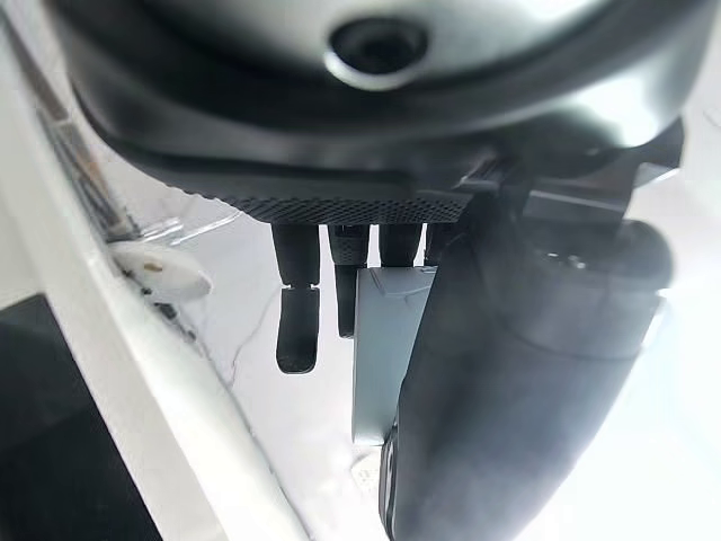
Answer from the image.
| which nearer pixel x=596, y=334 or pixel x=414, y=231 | Pixel x=596, y=334. |
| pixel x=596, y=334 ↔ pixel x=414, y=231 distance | 9.2 cm. |
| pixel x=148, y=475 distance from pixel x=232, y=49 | 32.8 cm. |
